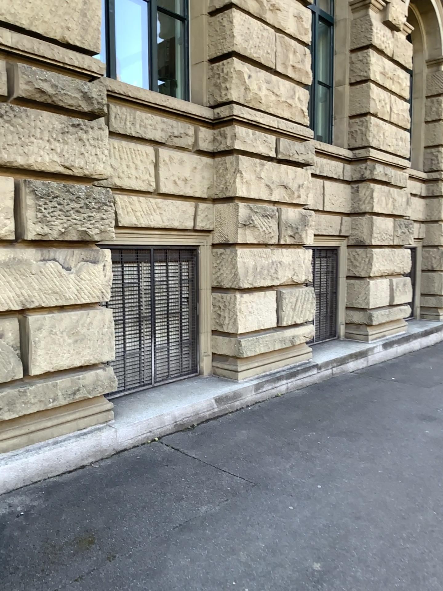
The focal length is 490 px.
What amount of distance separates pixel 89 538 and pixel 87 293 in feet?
5.98

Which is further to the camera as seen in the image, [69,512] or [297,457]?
[297,457]

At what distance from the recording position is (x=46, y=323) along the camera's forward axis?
3.73m

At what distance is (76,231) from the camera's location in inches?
150

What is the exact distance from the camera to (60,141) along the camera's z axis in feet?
12.2

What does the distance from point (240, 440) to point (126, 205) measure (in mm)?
2412

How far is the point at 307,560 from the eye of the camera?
2.72m

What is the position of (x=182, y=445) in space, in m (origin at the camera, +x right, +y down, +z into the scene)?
(-0.33, 1.36, 4.26)

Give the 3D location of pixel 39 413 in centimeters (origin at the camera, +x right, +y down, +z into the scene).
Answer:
(-138, 94, 371)

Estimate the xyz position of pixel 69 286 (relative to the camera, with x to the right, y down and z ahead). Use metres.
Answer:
(-1.19, -0.02, 3.84)

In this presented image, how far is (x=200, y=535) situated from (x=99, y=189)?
269 centimetres

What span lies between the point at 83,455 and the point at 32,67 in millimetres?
2955

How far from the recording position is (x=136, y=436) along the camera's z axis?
13.7 feet

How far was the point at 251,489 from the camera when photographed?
11.6 ft

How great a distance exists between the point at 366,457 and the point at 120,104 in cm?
383

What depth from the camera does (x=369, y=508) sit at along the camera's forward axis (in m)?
3.29

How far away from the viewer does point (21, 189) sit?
358 cm

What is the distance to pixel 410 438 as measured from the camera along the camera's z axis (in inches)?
176

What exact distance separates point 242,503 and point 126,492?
32.2 inches
